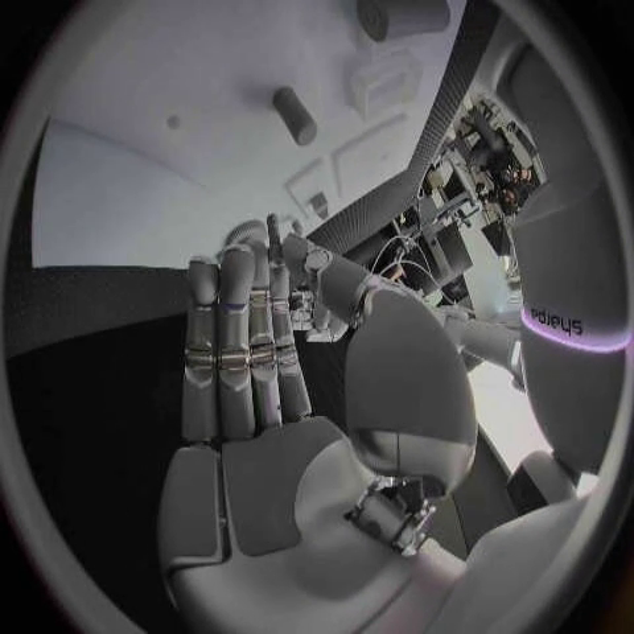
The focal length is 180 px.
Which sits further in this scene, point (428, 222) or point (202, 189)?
point (428, 222)

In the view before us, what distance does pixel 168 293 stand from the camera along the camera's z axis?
0.228 meters

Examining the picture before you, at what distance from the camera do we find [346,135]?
0.530 ft

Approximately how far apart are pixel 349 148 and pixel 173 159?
19.1 centimetres

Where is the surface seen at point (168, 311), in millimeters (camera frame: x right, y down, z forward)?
(-267, -5, 261)

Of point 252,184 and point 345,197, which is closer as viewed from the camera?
point 252,184

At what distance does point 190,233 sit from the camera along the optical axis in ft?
0.530

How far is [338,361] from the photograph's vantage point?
6.837 ft

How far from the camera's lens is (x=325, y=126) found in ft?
0.455

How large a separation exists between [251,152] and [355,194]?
0.778 ft

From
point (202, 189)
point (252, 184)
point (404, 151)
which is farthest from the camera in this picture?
point (404, 151)

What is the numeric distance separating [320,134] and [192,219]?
149 mm

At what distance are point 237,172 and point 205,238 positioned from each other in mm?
84

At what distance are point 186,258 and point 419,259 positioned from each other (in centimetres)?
132.8

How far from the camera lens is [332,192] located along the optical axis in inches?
10.14

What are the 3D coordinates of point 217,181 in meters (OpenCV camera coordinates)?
(-0.089, -0.098, 0.131)

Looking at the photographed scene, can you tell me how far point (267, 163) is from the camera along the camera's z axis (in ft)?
0.489

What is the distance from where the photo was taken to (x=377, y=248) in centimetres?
127.0

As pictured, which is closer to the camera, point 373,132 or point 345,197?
point 373,132

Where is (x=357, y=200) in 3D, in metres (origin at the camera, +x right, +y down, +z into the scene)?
(0.091, -0.193, 0.337)

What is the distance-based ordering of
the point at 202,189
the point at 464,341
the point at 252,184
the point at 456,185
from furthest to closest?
the point at 456,185, the point at 464,341, the point at 252,184, the point at 202,189

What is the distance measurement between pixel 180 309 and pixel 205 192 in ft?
0.783

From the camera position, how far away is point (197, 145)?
3.55 inches
